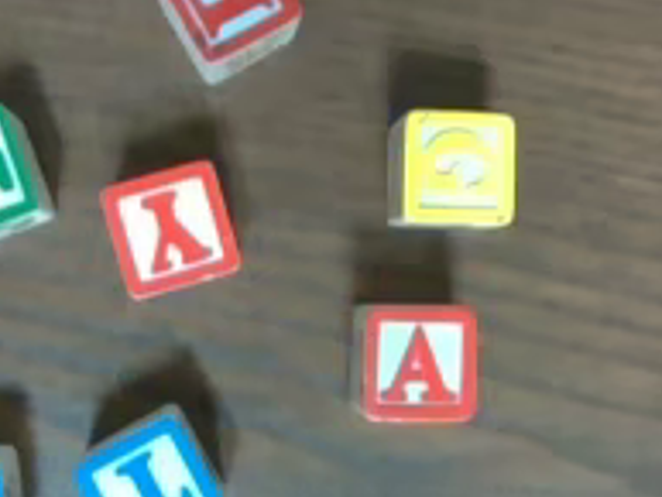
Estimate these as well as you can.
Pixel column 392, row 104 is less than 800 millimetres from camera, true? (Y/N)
Y
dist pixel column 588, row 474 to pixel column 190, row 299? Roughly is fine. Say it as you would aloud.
one hundred twenty-nine millimetres
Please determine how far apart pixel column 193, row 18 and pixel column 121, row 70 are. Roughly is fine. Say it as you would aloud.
thirty-seven millimetres
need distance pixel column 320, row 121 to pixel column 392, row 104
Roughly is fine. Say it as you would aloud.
twenty-two millimetres
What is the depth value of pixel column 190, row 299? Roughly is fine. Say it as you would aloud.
three hundred twenty-two millimetres
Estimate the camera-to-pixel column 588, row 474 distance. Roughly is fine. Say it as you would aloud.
three hundred thirty-three millimetres
